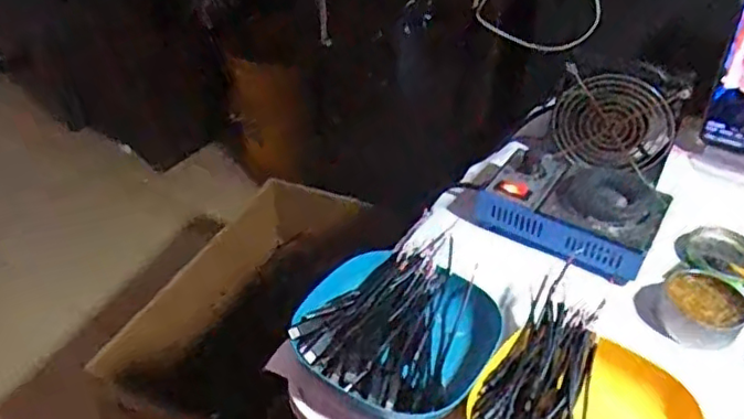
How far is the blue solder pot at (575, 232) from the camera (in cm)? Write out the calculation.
Edge pixels: (481, 191), (644, 259)
Real size ≈ 16.0 cm
Size in pixels = √((644 − 481)² + (259 − 191)²) = 177 px
Focal length ≈ 670 px
Distance from the camera = focal length × real size / size in pixels = 670 × 16.0 / 177 = 60.6 cm
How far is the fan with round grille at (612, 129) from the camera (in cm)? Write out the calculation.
Edge pixels: (554, 98), (677, 130)
Real size ≈ 12.8 cm
Size in pixels = √((677 − 554)² + (130 − 98)²) = 127 px
Distance from the camera = focal length × real size / size in pixels = 670 × 12.8 / 127 = 67.5 cm
